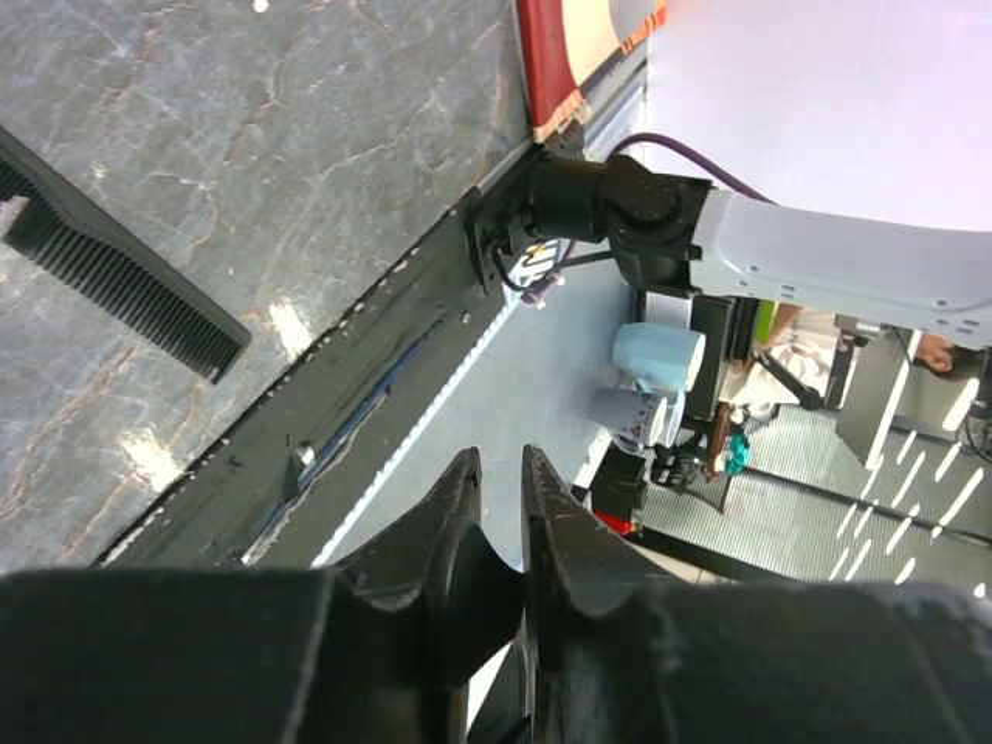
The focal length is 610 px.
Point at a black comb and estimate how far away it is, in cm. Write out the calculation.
Location: (59, 228)
Edges: (79, 292), (129, 231)
Size in the image = sqrt((129 - 79)**2 + (292 - 231)**2) = 79 px
True size ~ 2.8 cm
Distance from the camera = focal length * true size / size in the image = 610 * 2.8 / 79 = 21.6 cm
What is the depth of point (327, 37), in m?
0.280
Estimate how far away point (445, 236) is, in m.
0.411
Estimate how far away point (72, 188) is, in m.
0.199
